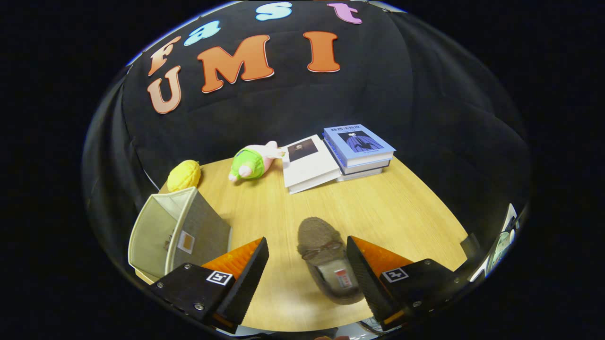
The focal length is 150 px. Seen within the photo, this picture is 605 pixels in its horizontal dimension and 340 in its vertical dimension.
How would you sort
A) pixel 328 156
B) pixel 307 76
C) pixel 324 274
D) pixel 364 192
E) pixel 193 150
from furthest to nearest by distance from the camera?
pixel 193 150 → pixel 307 76 → pixel 328 156 → pixel 364 192 → pixel 324 274

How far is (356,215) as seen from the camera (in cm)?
35.3

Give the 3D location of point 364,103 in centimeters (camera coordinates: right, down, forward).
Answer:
(29.0, -42.7, 67.1)

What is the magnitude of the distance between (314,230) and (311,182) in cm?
20.1

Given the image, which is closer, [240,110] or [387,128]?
[240,110]

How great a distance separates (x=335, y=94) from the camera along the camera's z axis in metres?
0.636

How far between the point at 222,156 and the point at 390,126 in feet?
3.141

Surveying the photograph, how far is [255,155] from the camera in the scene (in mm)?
462

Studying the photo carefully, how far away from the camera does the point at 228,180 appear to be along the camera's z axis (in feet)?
1.828

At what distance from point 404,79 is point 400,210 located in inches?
31.98

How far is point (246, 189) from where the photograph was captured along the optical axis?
49.9cm

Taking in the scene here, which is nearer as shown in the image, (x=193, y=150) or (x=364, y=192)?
(x=364, y=192)

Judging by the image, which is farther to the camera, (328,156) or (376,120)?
(376,120)

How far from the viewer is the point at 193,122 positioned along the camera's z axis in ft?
1.941

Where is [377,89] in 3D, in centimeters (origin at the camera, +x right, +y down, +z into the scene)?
(36.3, -51.2, 61.7)

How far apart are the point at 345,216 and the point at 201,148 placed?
81.3 cm

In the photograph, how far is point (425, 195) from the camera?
0.362 m

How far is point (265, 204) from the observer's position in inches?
16.77

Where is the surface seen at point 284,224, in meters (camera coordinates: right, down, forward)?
(-0.055, 0.135, 0.360)

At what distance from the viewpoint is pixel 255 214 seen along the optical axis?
1.302 feet

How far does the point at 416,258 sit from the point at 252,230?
387 mm

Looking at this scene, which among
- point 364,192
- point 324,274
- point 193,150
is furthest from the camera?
point 193,150

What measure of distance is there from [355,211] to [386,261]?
29.3cm
